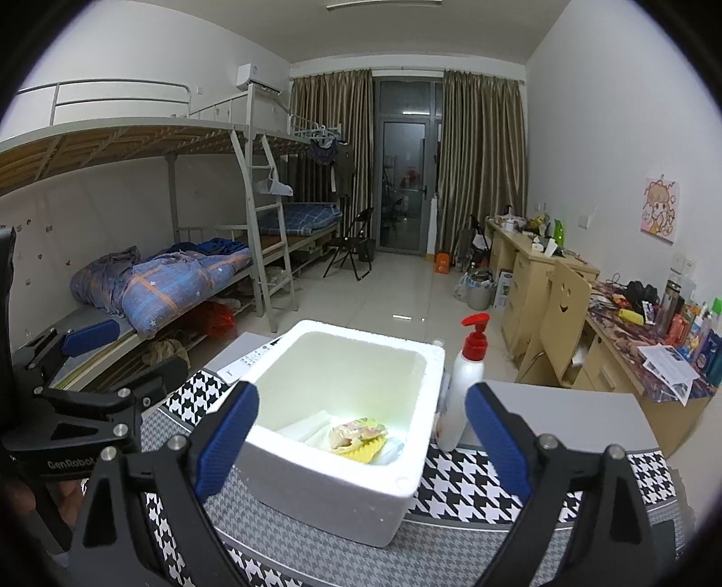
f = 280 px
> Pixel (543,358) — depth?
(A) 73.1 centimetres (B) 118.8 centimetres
(B)
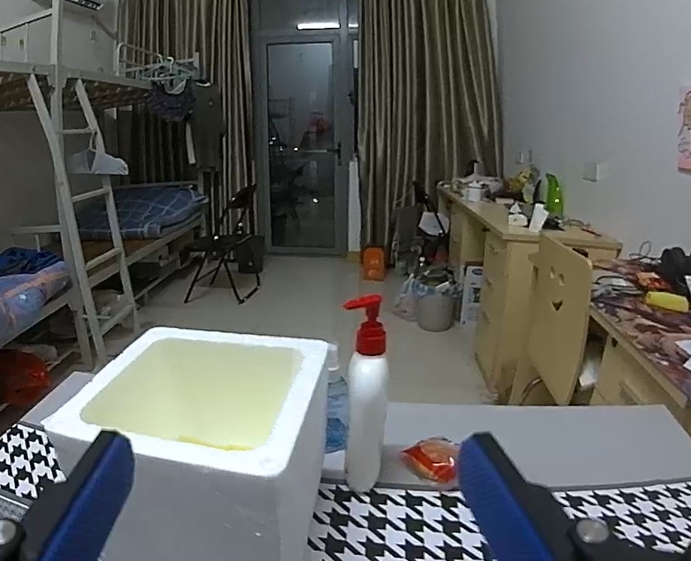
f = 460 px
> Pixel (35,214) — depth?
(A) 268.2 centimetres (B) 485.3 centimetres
(A)
